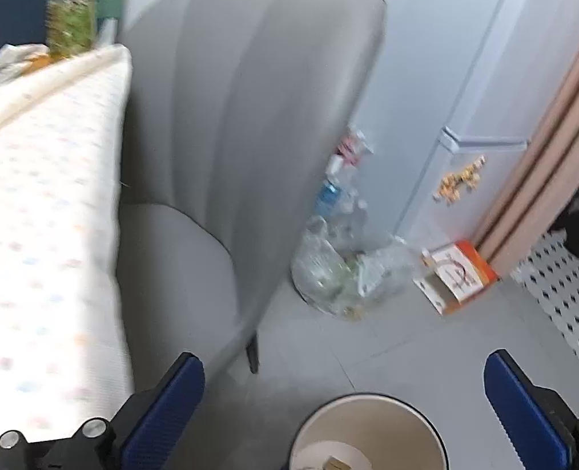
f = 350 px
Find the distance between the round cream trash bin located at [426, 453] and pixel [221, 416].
Somewhere around 21.4 in.
